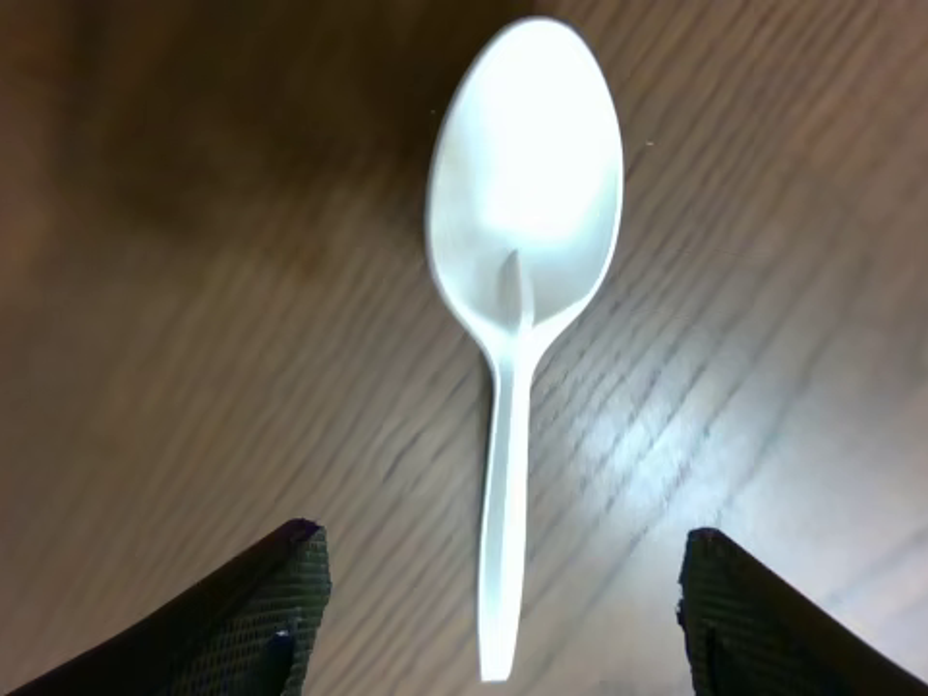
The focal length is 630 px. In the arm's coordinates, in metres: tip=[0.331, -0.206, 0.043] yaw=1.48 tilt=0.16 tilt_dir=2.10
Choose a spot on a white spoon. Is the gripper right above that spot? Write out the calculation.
White spoon: at (526, 174)
Where the gripper would land: (471, 421)
Error right in the image ≈ 0.010 m
Error up in the image ≈ 0.055 m
Image right, in the arm's axes = (cos(yaw), sin(yaw)) = (cos(1.48), sin(1.48)) = (0.091, 0.996)
Image up, in the arm's axes = (-sin(yaw), cos(yaw)) = (-0.996, 0.091)
Move = error right × image right + error up × image up = 0.010 × (0.091, 0.996) + 0.055 × (-0.996, 0.091) = (-0.054, 0.015) m
New position = tip + move = (0.331, -0.206) + (-0.054, 0.015) = (0.277, -0.191) m
Distance to move = √((-0.054)² + 0.015²) = 0.056 m
Lined up (within 0.02 m)? 0.056 ≥ 0.02, so no
